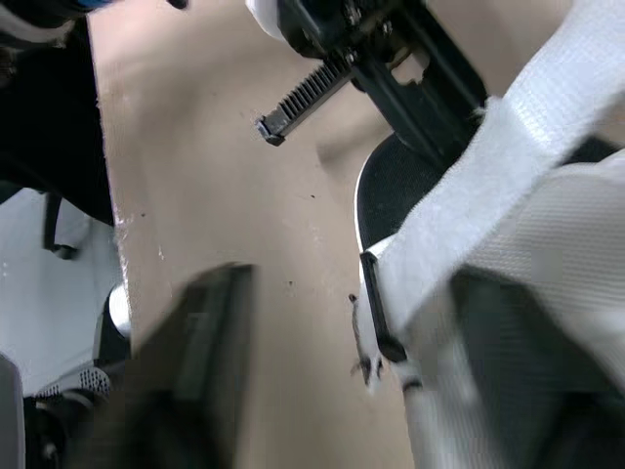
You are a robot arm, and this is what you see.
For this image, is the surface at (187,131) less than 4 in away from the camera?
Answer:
no
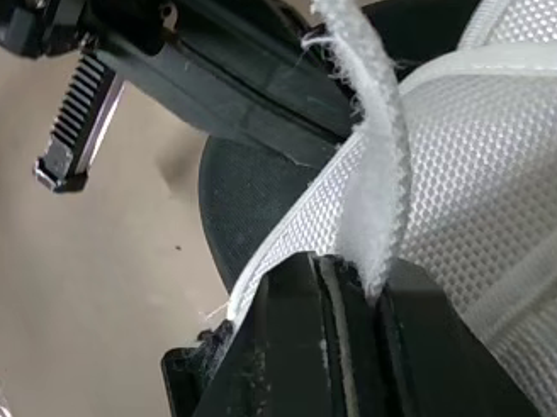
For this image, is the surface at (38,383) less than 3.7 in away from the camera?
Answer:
no
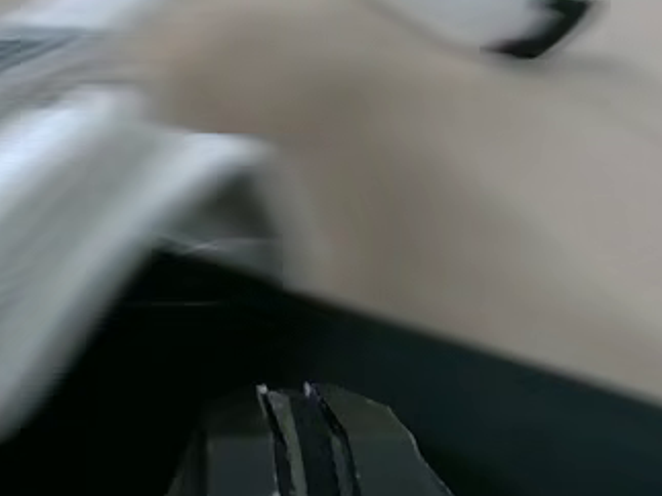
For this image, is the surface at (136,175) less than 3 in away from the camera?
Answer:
no
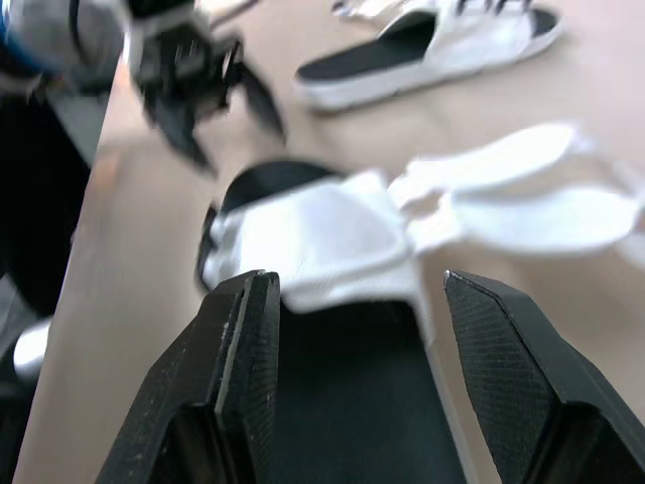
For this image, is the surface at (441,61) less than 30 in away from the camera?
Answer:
yes
